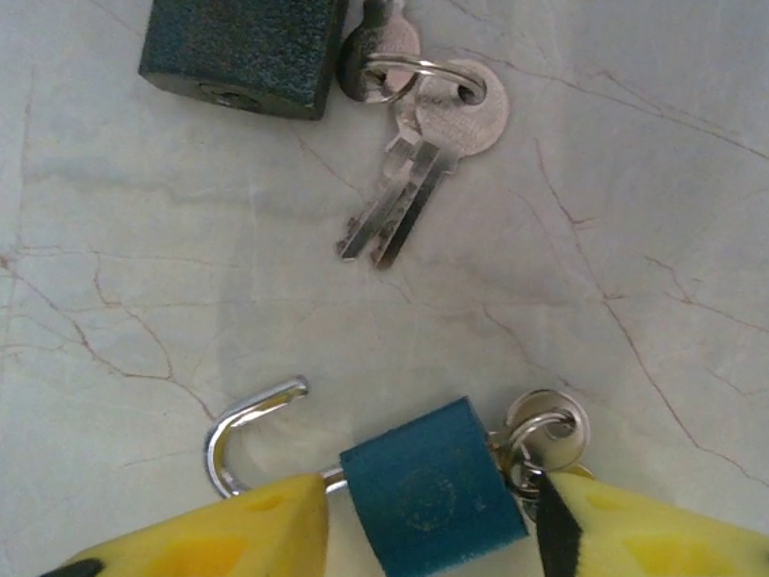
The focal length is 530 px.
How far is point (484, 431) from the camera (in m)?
0.091
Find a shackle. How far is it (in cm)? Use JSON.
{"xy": [228, 425], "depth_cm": 10.0}
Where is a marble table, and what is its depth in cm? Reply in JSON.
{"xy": [703, 243], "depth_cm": 9.3}
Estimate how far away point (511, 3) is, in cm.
9.6
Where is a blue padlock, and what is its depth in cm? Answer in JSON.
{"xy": [429, 496], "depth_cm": 8.7}
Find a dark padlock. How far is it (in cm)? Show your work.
Pixel: (243, 41)
Edges: (151, 12), (337, 49)
Span in the image = sqrt((337 - 151)^2 + (49 - 12)^2) = 190 px
True span ≈ 3.2 cm
Depth = focal length * true span / span in the image = 530 * 3.2 / 190 = 8.9 cm
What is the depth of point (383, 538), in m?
0.087
